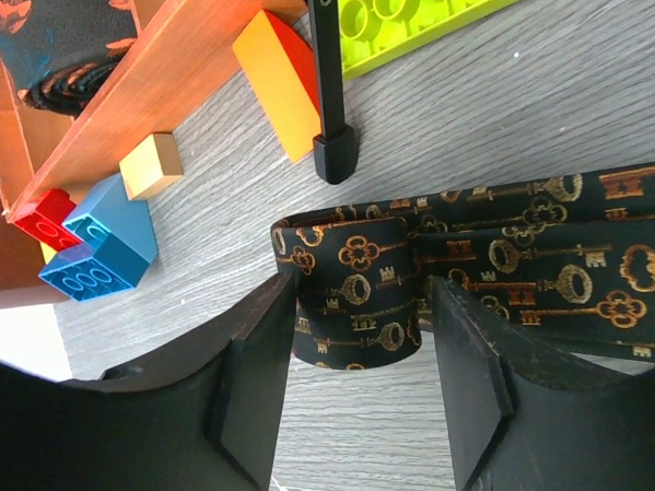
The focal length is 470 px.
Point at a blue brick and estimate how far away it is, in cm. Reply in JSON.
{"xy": [107, 214], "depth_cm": 27.8}
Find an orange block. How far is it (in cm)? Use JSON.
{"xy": [271, 48], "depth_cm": 17.8}
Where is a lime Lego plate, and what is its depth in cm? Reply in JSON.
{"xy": [406, 4], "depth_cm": 14.6}
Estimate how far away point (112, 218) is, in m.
0.280
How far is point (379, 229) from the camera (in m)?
0.140
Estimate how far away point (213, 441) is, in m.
0.072
